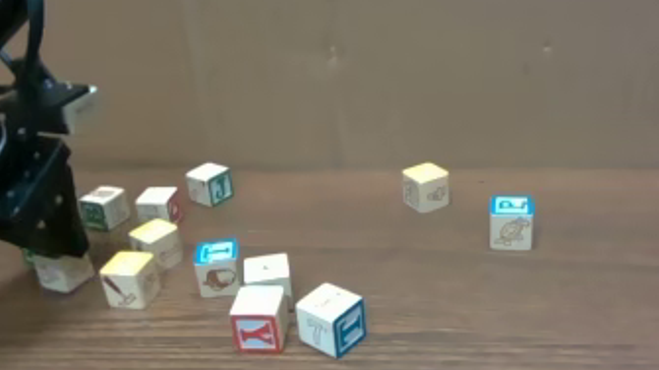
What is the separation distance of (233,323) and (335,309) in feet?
0.215

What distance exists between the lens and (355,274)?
47.3 cm

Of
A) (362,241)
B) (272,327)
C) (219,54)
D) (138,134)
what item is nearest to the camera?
(272,327)

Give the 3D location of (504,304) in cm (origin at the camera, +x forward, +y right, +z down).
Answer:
(42.1, 11.3, 7.8)

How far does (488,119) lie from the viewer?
601mm

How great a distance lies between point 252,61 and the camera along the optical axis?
634 millimetres

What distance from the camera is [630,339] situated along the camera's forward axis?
1.250 feet

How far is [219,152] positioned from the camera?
0.689 metres

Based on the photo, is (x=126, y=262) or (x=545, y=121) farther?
(x=545, y=121)

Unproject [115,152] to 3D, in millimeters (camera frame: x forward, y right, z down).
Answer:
(729, -250, -38)

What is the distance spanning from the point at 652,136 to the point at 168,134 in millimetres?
477

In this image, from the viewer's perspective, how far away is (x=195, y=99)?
2.195 feet

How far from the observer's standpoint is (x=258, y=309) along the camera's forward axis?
0.390 metres

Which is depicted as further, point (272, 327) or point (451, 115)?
point (451, 115)

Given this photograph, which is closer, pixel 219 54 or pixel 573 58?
pixel 573 58

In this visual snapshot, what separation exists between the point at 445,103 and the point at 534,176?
10.4 centimetres

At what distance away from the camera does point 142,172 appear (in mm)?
707

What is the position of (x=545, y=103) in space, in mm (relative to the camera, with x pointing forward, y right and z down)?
(584, 192, -73)

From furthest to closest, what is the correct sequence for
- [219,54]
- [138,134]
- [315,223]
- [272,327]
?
1. [138,134]
2. [219,54]
3. [315,223]
4. [272,327]

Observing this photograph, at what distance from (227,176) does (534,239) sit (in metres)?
0.281

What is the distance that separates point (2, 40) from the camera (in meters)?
0.374

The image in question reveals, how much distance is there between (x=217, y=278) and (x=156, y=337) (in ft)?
0.195

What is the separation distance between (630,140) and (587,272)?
19.1 centimetres
